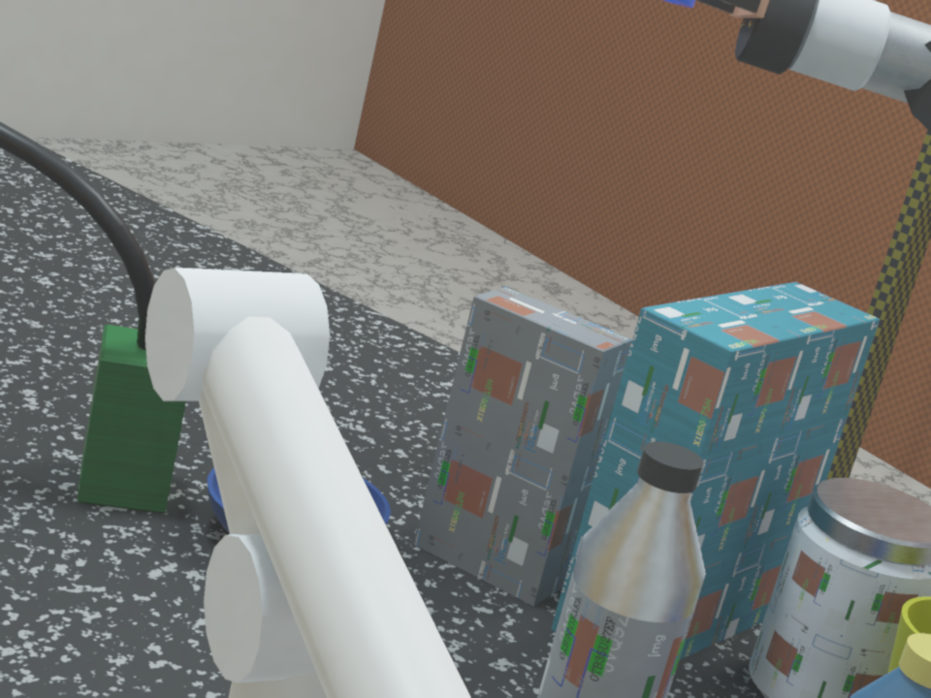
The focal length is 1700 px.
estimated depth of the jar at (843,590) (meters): 1.0
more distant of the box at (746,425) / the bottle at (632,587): box
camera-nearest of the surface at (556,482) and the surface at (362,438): surface at (556,482)
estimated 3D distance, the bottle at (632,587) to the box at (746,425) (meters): 0.2
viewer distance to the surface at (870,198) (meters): 3.7
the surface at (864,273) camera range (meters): 3.7
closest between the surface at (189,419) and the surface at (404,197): surface at (189,419)
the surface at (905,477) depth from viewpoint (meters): 3.6
